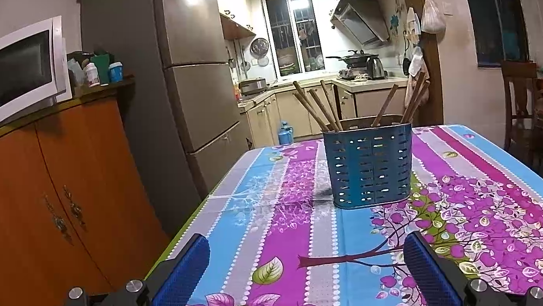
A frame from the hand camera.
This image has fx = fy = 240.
- Judging by the image, how wide do you think the blue slotted utensil holder is in millimetres?
- ~143 mm
- Looking at this photo, is the blue slotted utensil holder or the fridge farther from where the picture was taken?
- The fridge
- Based on this photo, what's the distance between the blue slotted utensil holder at (x=368, y=160) and the fridge at (x=153, y=14) in millimetres?
- ~956 mm
